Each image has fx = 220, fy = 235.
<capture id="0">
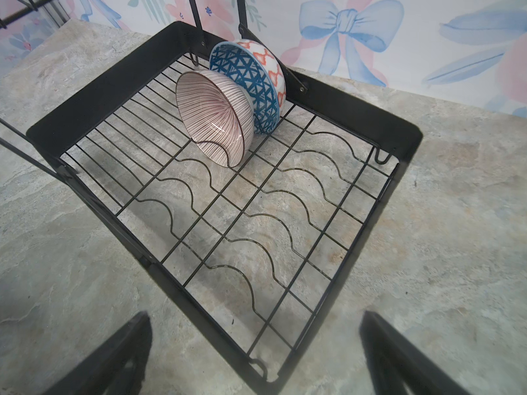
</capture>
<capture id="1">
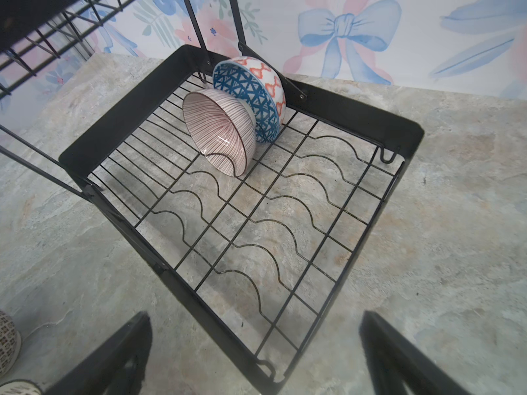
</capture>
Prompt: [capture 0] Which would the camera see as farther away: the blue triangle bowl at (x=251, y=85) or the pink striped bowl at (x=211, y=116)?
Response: The pink striped bowl is the farther one.

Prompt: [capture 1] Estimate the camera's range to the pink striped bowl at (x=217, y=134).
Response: Its depth is about 32.8 cm.

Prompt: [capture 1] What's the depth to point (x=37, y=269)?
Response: 32.6 cm, roughly.

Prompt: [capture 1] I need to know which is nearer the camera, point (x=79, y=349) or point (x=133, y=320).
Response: Point (x=133, y=320) sits closer.

